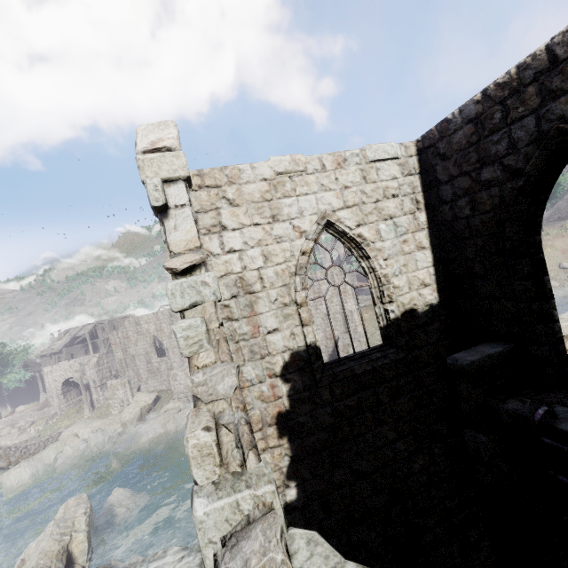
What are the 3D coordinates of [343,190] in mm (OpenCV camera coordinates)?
(1256, -1963, 5953)

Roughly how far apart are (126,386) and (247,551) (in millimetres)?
38918

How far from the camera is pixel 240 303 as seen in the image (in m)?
5.29

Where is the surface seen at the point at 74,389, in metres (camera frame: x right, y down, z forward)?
(-29.10, 14.58, 39.38)

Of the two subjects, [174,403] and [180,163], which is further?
[174,403]

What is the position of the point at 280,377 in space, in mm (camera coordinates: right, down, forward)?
(-76, 1781, 5402)

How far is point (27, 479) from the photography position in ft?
86.1

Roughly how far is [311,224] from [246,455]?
174 inches

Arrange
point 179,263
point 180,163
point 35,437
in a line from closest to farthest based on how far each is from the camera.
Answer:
point 179,263 → point 180,163 → point 35,437

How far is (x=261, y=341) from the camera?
211 inches

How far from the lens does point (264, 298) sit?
540 cm

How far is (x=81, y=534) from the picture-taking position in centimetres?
1302

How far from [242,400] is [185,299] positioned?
4.41 feet

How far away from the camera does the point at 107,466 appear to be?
81.2 ft

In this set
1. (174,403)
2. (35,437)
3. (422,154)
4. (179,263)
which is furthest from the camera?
(35,437)

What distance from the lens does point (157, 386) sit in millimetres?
35531

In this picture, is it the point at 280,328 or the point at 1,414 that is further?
the point at 1,414

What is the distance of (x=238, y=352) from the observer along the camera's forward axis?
5.23m

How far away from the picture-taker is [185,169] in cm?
362

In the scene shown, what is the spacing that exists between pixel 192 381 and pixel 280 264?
3339 millimetres

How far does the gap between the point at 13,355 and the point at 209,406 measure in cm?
6346

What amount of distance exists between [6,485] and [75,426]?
7251mm

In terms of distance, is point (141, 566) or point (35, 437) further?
point (35, 437)
